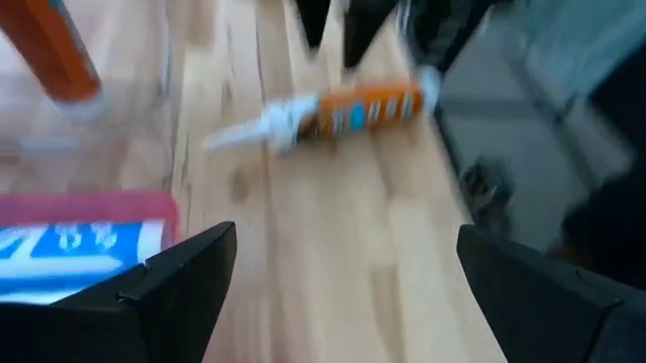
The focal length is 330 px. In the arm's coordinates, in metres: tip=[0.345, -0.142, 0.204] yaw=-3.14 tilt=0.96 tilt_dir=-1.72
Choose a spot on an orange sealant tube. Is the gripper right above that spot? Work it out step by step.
Orange sealant tube: pixel (36, 24)
Going straight down, the gripper lands at: (288, 340)
Error right in the image ≈ -0.216 m
Error up in the image ≈ 0.190 m
Image right, in the arm's axes = (cos(yaw), sin(yaw)) = (cos(-3.14), sin(-3.14)) = (-1.000, -0.002)
Image up, in the arm's axes = (-sin(yaw), cos(yaw)) = (0.002, -1.000)
Move = error right × image right + error up × image up = -0.216 × (-1.000, -0.002) + 0.190 × (0.002, -1.000) = (0.216, -0.190) m
Goal = tip + move = (0.345, -0.142) + (0.216, -0.190) = (0.561, -0.332) m
Distance to move = √(0.216² + (-0.190)²) = 0.288 m
Lined up (within 0.02 m)? 0.288 ≥ 0.02, so no
